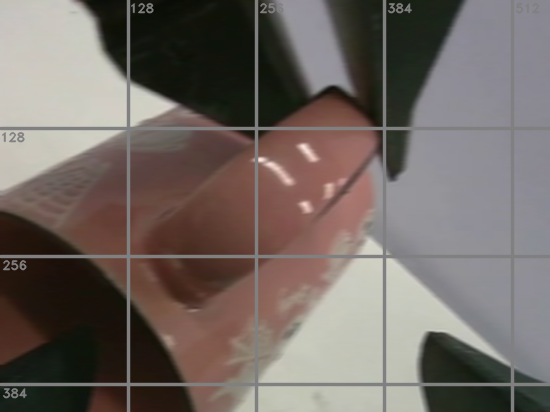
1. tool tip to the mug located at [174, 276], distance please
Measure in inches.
1.8 inches
